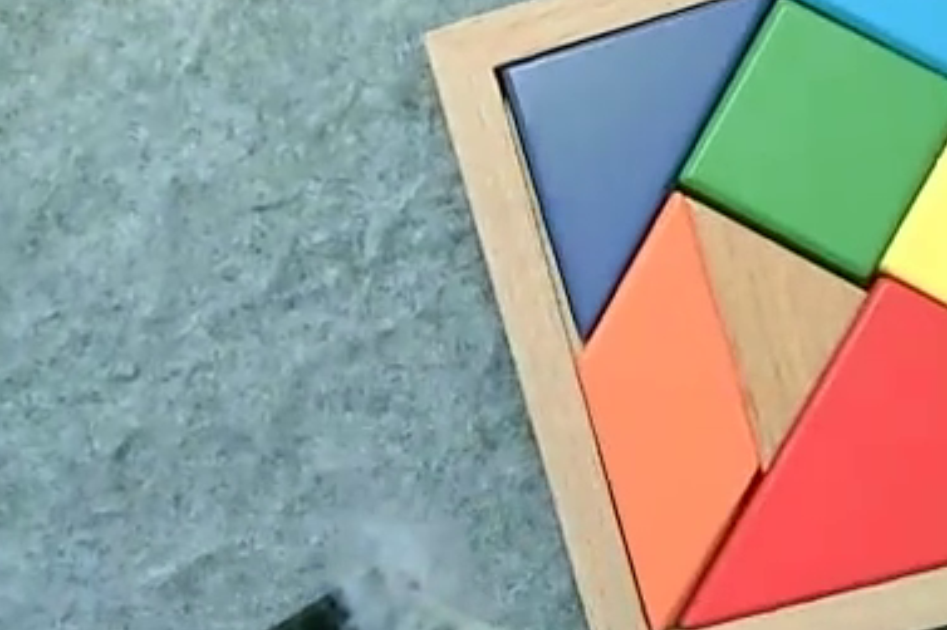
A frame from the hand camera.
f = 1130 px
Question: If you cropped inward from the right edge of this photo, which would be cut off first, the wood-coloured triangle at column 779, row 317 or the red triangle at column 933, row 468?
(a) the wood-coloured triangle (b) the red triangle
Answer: b

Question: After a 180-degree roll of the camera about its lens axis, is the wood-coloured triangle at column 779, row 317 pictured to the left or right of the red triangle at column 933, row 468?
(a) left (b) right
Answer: b

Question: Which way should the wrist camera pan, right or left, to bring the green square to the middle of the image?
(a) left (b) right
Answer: b

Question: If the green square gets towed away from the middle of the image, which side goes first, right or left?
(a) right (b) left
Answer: a

